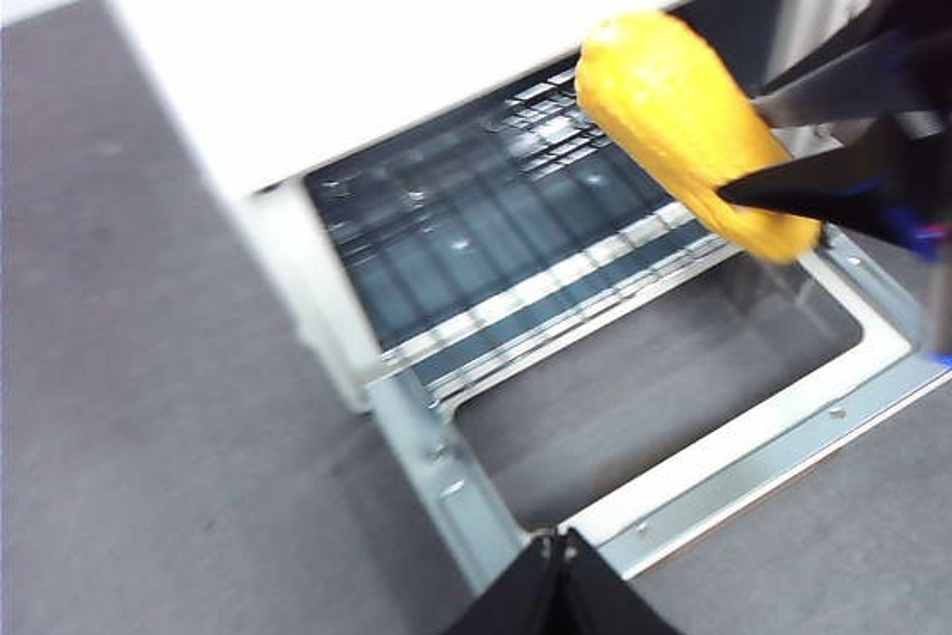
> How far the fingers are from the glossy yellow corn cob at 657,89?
22.8 cm
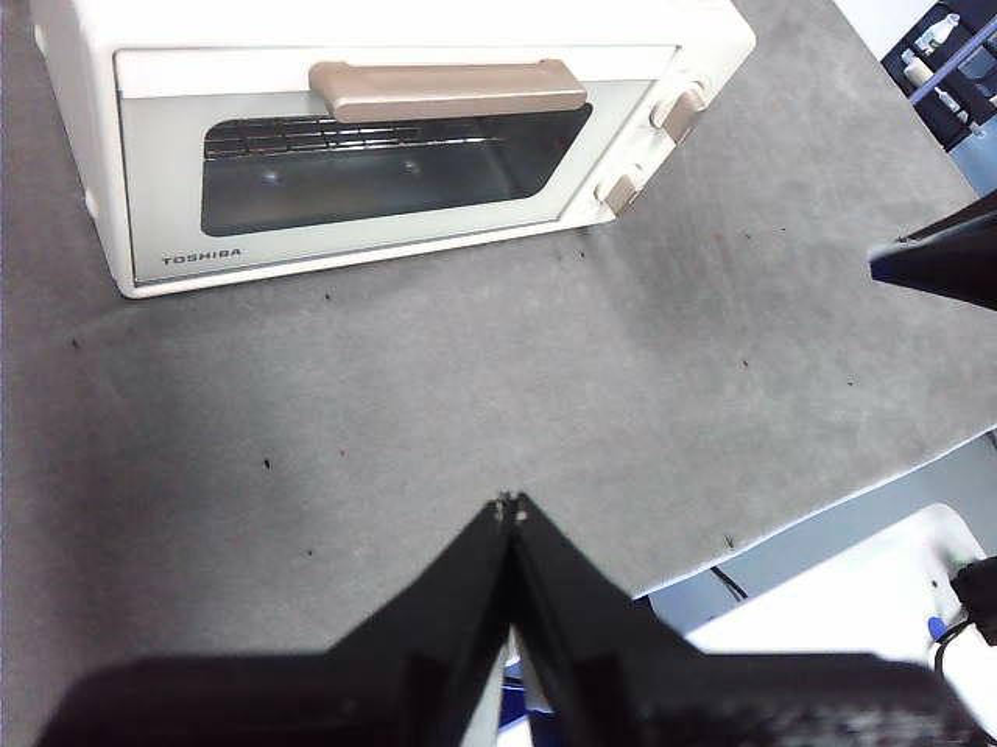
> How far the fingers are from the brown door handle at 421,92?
24.2 cm
